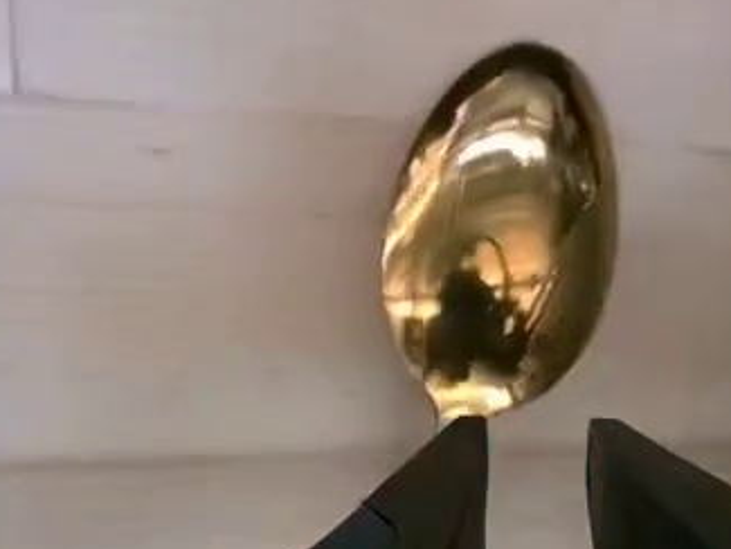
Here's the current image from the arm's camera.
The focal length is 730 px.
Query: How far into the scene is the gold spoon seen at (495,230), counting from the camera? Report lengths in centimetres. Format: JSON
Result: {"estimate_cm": 12.9}
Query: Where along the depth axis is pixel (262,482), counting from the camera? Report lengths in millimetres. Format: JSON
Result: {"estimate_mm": 142}
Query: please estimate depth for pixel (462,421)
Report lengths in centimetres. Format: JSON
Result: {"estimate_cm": 10.2}
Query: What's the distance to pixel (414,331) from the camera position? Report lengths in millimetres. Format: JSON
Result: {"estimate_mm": 132}
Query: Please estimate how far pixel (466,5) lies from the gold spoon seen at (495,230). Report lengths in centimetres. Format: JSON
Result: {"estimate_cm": 3.9}
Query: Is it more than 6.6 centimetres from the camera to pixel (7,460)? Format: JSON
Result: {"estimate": true}
